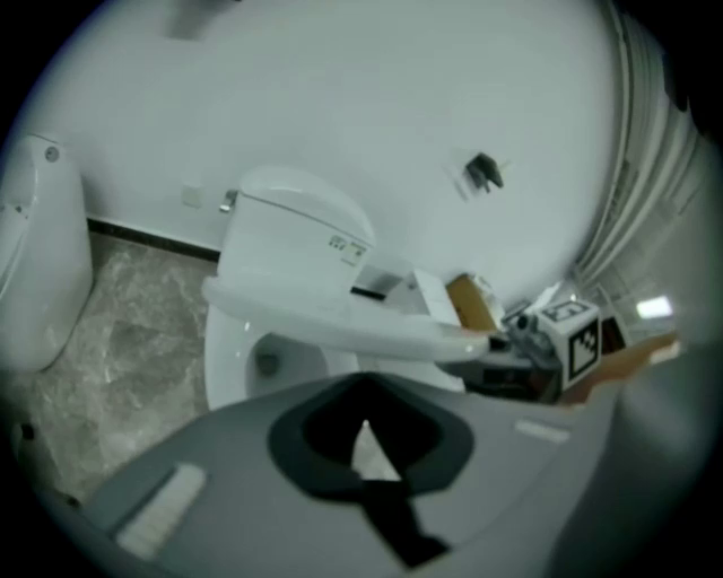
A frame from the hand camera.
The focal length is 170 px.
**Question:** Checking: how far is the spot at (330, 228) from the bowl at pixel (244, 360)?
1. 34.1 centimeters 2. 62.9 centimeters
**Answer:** 1

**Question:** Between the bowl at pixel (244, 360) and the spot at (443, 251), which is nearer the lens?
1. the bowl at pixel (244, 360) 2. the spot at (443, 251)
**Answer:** 1

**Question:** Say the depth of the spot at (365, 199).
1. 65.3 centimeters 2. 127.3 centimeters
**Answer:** 1

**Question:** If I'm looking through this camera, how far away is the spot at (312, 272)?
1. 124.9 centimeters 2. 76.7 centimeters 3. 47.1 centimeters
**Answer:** 3

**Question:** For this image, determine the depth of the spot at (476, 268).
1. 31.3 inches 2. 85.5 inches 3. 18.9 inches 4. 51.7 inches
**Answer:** 4

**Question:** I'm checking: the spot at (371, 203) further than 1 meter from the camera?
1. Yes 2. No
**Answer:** 2

